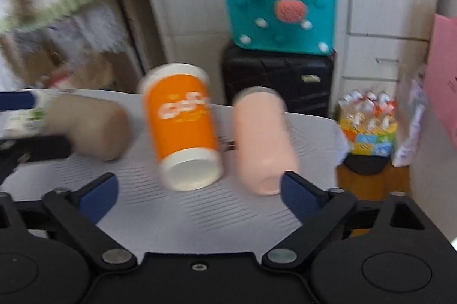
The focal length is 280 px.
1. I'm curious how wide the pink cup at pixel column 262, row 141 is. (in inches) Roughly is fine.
roughly 2 in
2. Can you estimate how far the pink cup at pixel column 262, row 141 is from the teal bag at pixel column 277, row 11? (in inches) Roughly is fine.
About 20 in.
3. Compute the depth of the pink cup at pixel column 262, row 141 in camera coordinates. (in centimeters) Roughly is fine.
I'd say 26 cm.
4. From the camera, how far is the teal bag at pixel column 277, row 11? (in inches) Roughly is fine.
It's about 26 in away.
